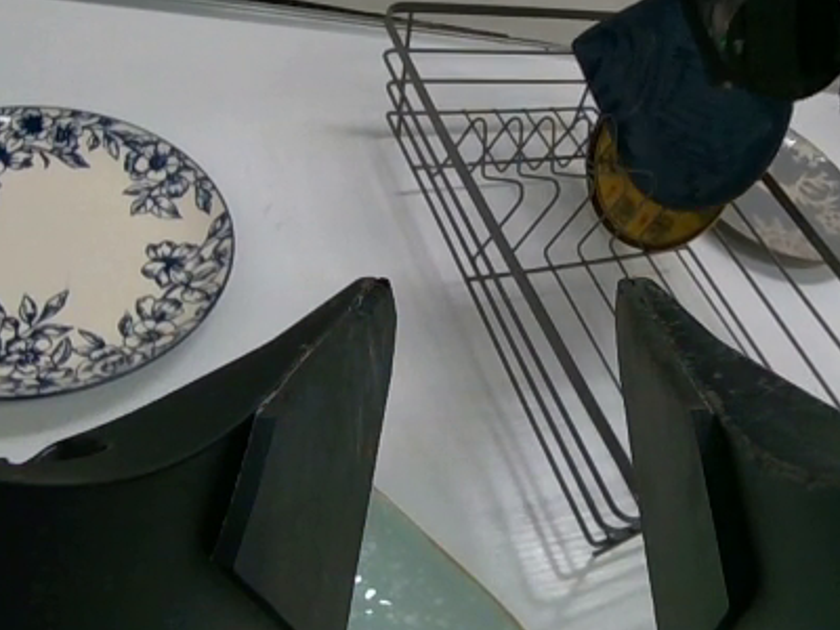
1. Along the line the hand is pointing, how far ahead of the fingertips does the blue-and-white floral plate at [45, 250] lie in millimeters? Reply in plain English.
The forward distance from the fingertips along the tool axis to the blue-and-white floral plate at [45, 250] is 205 millimetres.
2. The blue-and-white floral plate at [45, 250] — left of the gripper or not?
Yes
